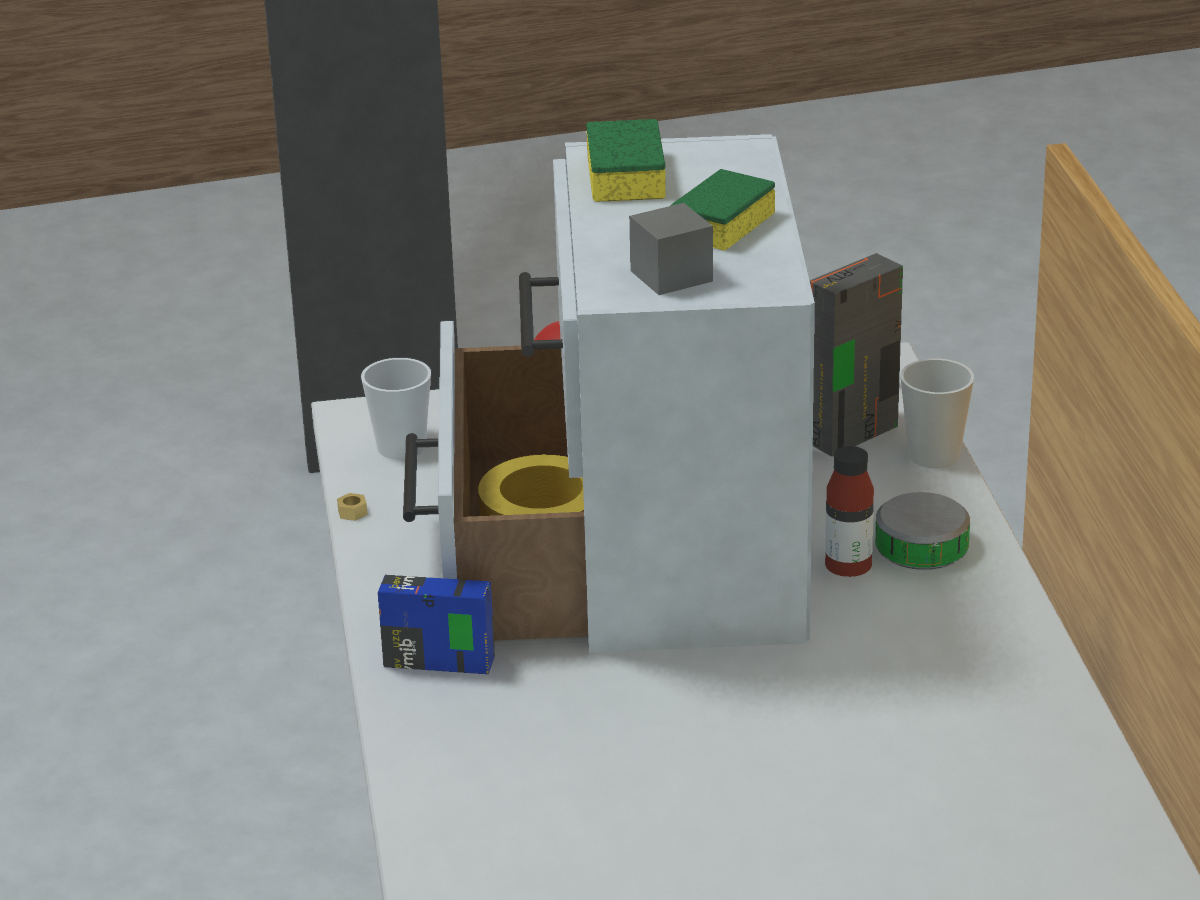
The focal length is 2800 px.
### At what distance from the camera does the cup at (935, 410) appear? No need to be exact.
263 centimeters.

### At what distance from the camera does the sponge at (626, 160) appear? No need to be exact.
243 centimeters.

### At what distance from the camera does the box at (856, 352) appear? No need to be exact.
266 centimeters.

